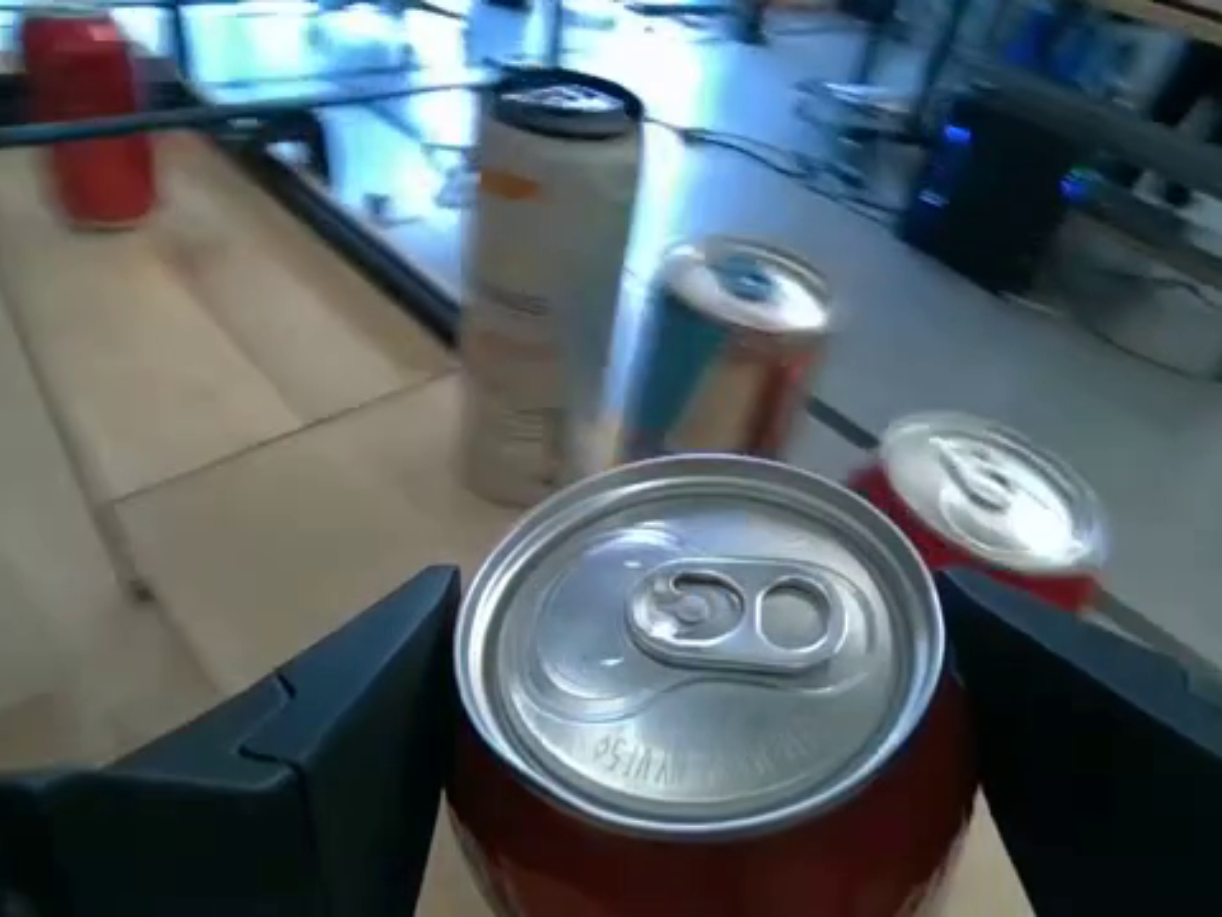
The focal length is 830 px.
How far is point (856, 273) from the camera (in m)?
2.645
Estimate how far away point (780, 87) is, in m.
4.053
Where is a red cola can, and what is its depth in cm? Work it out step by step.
Position in the image: (994, 508)
Edge pixels: (868, 466), (1106, 539)
Apparent span = sqrt((1106 - 868)^2 + (539 - 466)^2) = 249 px
True span ≈ 5.8 cm
Distance = focal length * true span / apparent span = 830 * 5.8 / 249 = 19.3 cm
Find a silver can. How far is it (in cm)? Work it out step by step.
Position in the image: (558, 118)
Edge pixels: (467, 280), (617, 293)
Apparent span = sqrt((617 - 467)^2 + (293 - 280)^2) = 151 px
True span ≈ 4.9 cm
Distance = focal length * true span / apparent span = 830 * 4.9 / 151 = 26.9 cm
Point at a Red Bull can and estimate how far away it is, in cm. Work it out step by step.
Position in the image: (739, 296)
Edge pixels: (645, 341), (813, 367)
Apparent span = sqrt((813 - 645)^2 + (367 - 341)^2) = 170 px
True span ≈ 4.8 cm
Distance = focal length * true span / apparent span = 830 * 4.8 / 170 = 23.4 cm
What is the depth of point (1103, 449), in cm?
209.4
